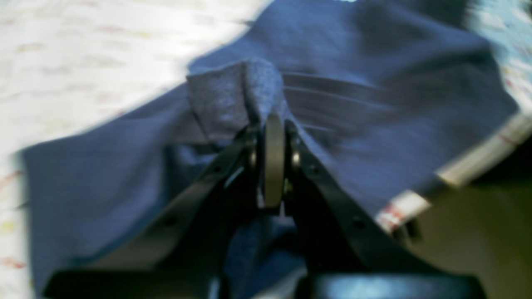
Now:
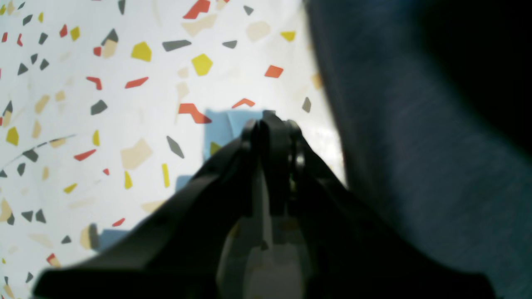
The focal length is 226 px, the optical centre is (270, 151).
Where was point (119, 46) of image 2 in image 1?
out of view
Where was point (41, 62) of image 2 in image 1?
out of view
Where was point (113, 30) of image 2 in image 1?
out of view
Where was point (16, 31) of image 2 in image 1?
out of view
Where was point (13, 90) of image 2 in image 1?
out of view
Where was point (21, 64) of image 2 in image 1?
out of view
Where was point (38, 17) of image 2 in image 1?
out of view
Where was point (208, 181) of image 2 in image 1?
on the gripper
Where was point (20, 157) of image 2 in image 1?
out of view
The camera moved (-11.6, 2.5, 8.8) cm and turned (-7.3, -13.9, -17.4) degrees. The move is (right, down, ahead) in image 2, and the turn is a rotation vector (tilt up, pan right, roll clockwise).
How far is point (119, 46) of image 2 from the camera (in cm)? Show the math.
Match in image 1: out of view, so can't triangulate
Depth ≈ 13.0 cm
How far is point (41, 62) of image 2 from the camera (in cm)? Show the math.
Match in image 1: out of view, so can't triangulate
Depth ≈ 13.7 cm
